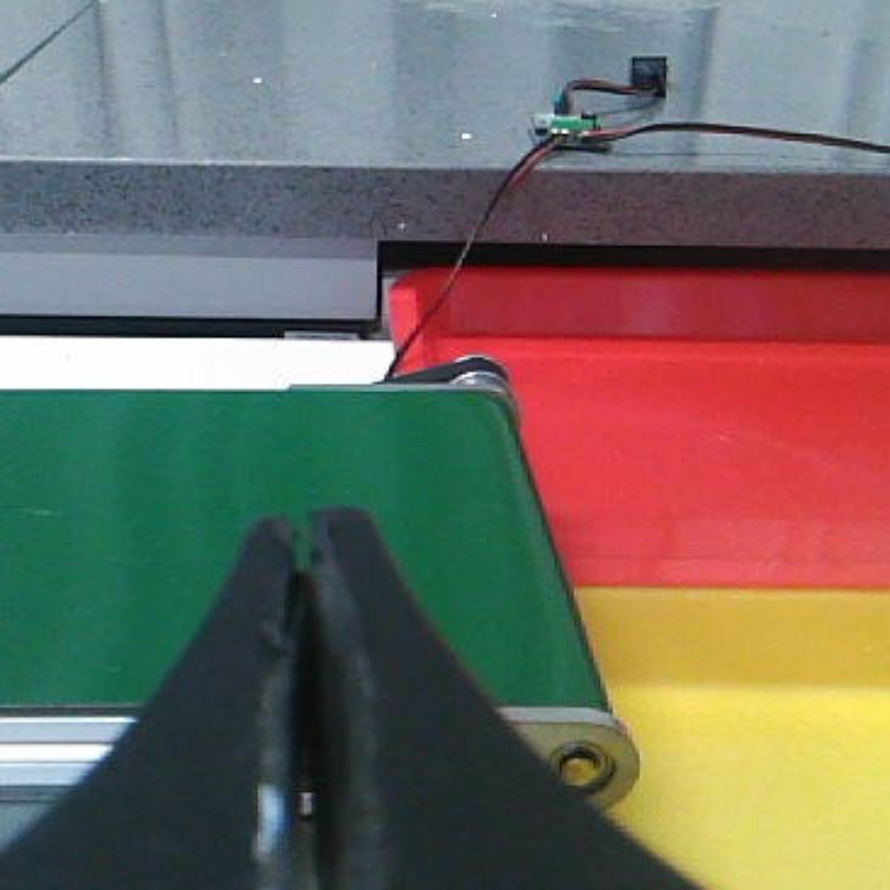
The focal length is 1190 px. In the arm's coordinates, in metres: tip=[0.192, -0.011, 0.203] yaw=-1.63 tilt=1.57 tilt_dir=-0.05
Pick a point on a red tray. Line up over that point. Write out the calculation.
Red tray: pixel (735, 429)
Going straight down, the gripper lands: below the image
Gap right in the image ~ 0.174 m
Gap up in the image ~ 0.368 m
Image right, in the arm's axes = (cos(yaw), sin(yaw)) = (cos(-1.63), sin(-1.63)) = (-0.059, -0.998)
Image up, in the arm's axes = (-sin(yaw), cos(yaw)) = (0.998, -0.059)
Move = gap right * image right + gap up * image up = 0.174 * (-0.059, -0.998) + 0.368 * (0.998, -0.059) = (0.357, -0.195) m
New position = tip + move = (0.192, -0.011) + (0.357, -0.195) = (0.549, -0.206) m
Length of the move = sqrt(0.357**2 + (-0.195)**2) = 0.407 m
Lined up to begin with (within 0.02 m)? 0.407 >= 0.02, so no
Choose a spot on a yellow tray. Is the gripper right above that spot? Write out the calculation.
Yellow tray: pixel (837, 740)
Going straight down, the gripper lands: below the image
Gap right in the image ~ 0.144 m
Gap up in the image ~ 0.187 m
Image right, in the arm's axes = (cos(yaw), sin(yaw)) = (cos(-1.63), sin(-1.63)) = (-0.059, -0.998)
Image up, in the arm's axes = (-sin(yaw), cos(yaw)) = (0.998, -0.059)
Move = gap right * image right + gap up * image up = 0.144 * (-0.059, -0.998) + 0.187 * (0.998, -0.059) = (0.178, -0.155) m
New position = tip + move = (0.192, -0.011) + (0.178, -0.155) = (0.370, -0.166) m
Length of the move = sqrt(0.178**2 + (-0.155)**2) = 0.236 m
Lined up (within 0.02 m)? 0.236 >= 0.02, so no
